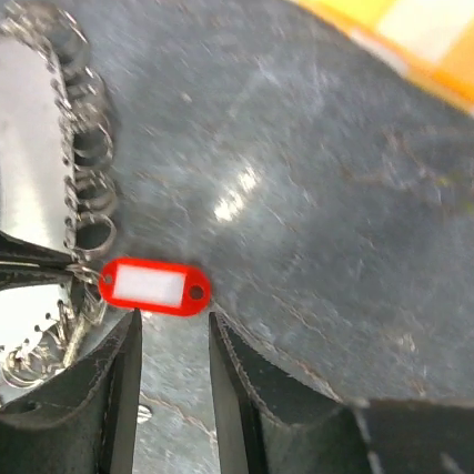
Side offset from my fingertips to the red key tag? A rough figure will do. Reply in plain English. The arm's lateral step to align the jaws with the red key tag is 13 mm left.
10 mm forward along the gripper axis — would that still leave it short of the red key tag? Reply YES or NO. YES
